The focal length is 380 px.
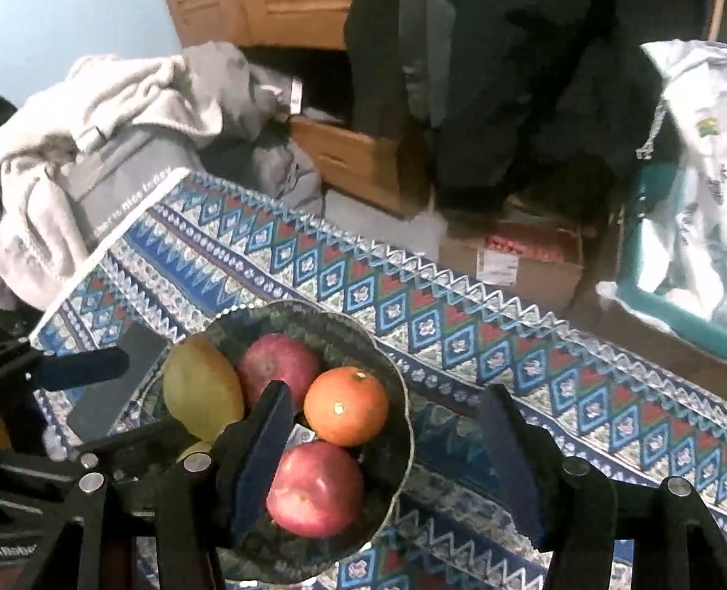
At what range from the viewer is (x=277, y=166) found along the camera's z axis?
0.854 meters

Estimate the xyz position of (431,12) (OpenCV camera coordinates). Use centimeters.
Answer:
(7.8, -34.5, 36.3)

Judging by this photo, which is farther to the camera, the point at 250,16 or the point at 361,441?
the point at 250,16

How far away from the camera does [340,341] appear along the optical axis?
337 millimetres

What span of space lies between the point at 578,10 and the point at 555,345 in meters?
0.360

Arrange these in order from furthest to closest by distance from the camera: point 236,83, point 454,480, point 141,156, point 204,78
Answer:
point 236,83
point 204,78
point 141,156
point 454,480

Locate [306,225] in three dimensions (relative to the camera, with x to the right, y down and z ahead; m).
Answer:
(-0.064, -0.078, 0.418)

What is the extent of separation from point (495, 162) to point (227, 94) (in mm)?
532

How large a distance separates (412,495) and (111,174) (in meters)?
0.564

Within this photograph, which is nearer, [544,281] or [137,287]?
[137,287]

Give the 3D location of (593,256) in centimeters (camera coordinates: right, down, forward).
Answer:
(39.2, -6.6, 56.0)

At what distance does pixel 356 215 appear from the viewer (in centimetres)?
94.1

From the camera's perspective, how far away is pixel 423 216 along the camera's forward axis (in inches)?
35.65

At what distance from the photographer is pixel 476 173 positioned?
484 millimetres

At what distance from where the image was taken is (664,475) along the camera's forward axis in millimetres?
221

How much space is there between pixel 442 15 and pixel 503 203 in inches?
18.41

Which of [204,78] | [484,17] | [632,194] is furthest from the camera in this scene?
[204,78]

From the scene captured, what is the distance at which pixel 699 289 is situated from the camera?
33.7 cm

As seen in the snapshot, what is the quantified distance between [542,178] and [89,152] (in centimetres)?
68.9

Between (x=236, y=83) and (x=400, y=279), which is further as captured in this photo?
(x=236, y=83)

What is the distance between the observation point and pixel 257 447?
87 mm

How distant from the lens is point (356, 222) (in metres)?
0.931

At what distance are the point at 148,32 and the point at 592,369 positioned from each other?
4.212 feet
